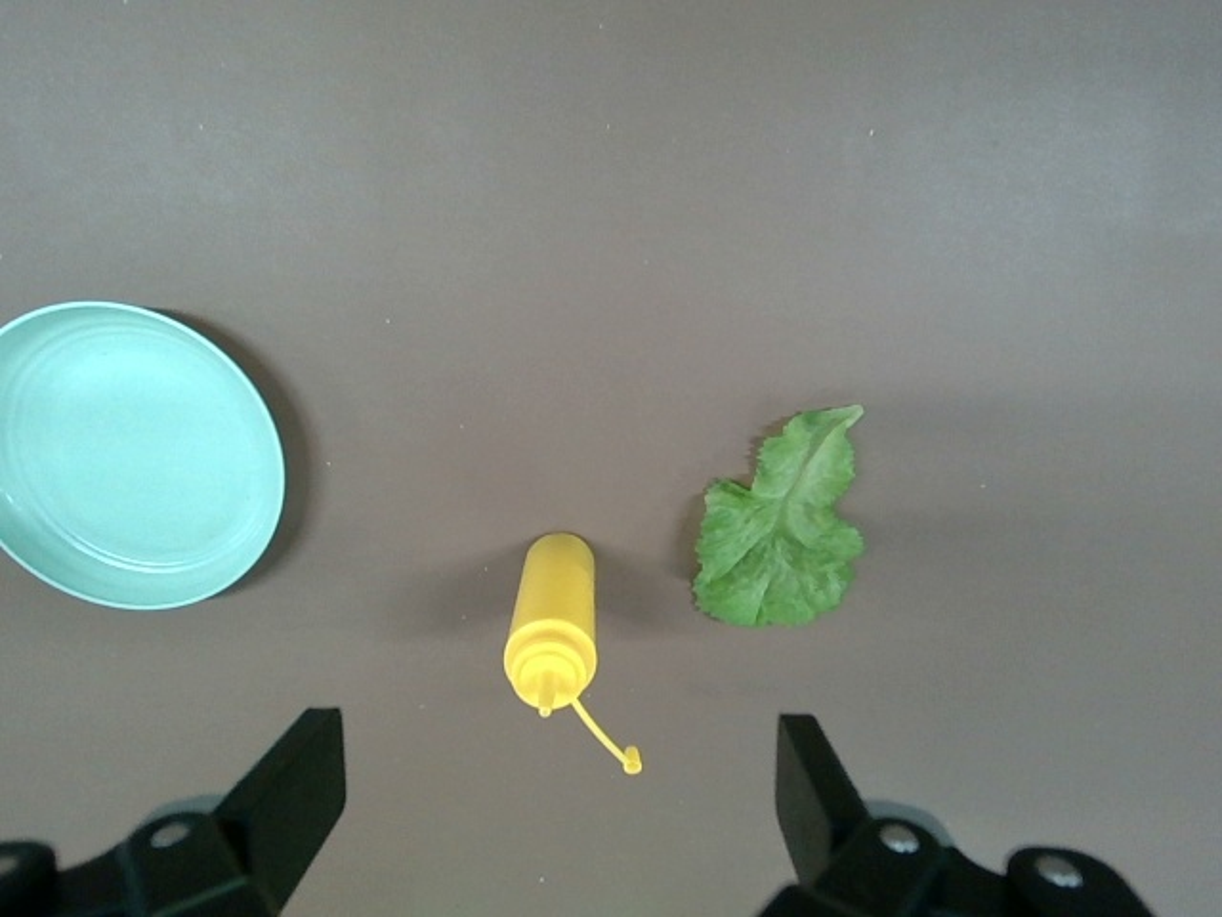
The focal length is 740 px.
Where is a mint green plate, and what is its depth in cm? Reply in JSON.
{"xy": [142, 459], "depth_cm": 47.5}
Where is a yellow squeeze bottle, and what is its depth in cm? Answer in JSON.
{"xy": [548, 650], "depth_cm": 36.6}
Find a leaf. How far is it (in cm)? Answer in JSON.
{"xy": [774, 545], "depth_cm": 50.1}
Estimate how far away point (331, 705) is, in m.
0.535
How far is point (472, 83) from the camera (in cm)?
42.9
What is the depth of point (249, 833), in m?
0.112
